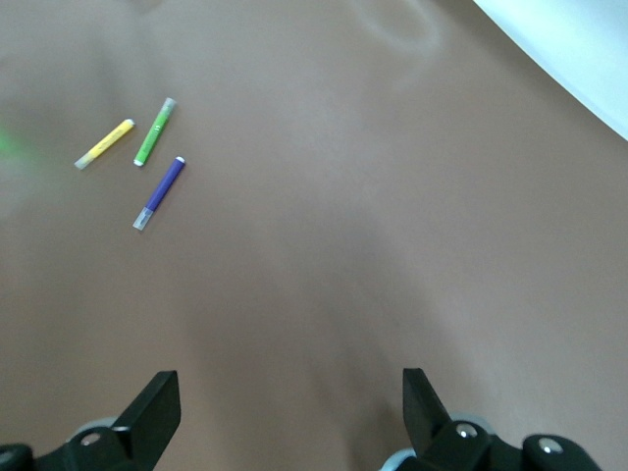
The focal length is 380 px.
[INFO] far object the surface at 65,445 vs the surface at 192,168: the surface at 192,168
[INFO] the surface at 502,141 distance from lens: 45.7 cm
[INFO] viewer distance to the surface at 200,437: 45.5 cm
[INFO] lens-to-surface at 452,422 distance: 11.0 cm
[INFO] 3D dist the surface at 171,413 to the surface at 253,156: 47.1 cm
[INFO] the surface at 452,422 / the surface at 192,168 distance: 57.2 cm
